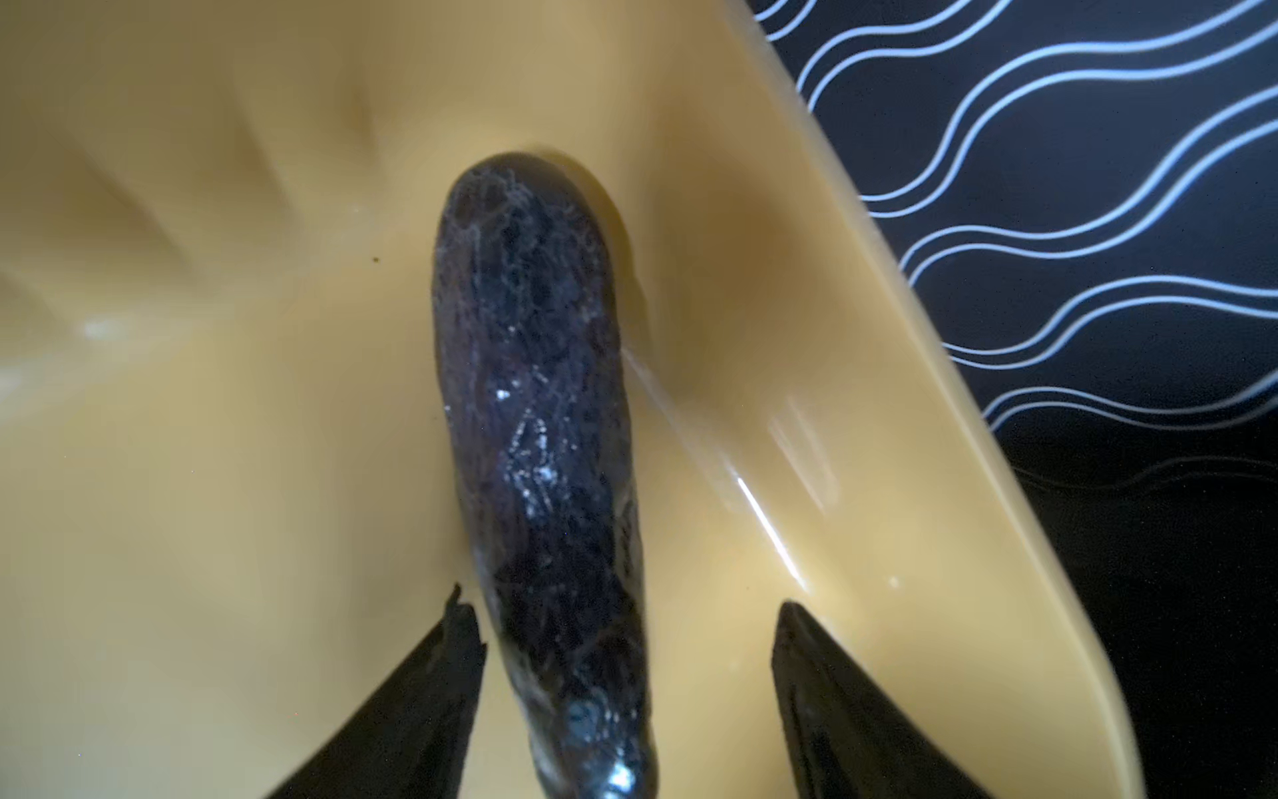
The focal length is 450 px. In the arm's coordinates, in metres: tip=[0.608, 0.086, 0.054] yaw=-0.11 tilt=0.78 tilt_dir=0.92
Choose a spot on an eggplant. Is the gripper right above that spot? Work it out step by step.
Eggplant: pixel (533, 415)
Where the gripper would land: (629, 630)
Offset right in the picture ≈ -0.024 m
Offset up in the picture ≈ 0.041 m
Picture right, in the arm's axes = (cos(yaw), sin(yaw)) = (cos(-0.11), sin(-0.11)) = (0.994, -0.110)
Picture up, in the arm's axes = (-sin(yaw), cos(yaw)) = (0.110, 0.994)
Move = offset right × picture right + offset up × picture up = -0.024 × (0.994, -0.110) + 0.041 × (0.110, 0.994) = (-0.019, 0.043) m
New position = tip + move = (0.608, 0.086) + (-0.019, 0.043) = (0.589, 0.129) m
Distance to move = √((-0.019)² + 0.043²) = 0.047 m
Lined up (within 0.02 m)? 0.047 ≥ 0.02, so no
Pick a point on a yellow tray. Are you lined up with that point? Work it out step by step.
Yellow tray: pixel (208, 484)
Where the gripper would land: (629, 630)
Offset right in the picture ≈ -0.082 m
Offset up in the picture ≈ 0.028 m
Picture right, in the arm's axes = (cos(yaw), sin(yaw)) = (cos(-0.11), sin(-0.11)) = (0.994, -0.110)
Picture up, in the arm's axes = (-sin(yaw), cos(yaw)) = (0.110, 0.994)
Move = offset right × picture right + offset up × picture up = -0.082 × (0.994, -0.110) + 0.028 × (0.110, 0.994) = (-0.078, 0.037) m
New position = tip + move = (0.608, 0.086) + (-0.078, 0.037) = (0.530, 0.123) m
Distance to move = √((-0.078)² + 0.037²) = 0.086 m
Lined up (within 0.02 m)? 0.086 ≥ 0.02, so no
